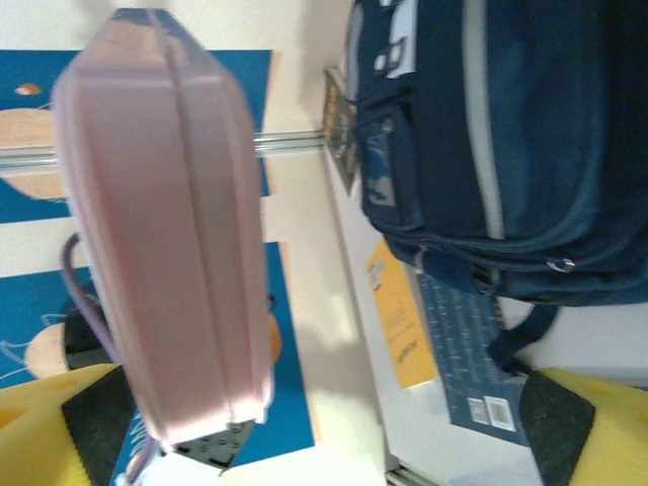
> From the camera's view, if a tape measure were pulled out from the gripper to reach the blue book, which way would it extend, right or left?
right
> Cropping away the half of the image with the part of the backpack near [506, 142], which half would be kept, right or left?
left
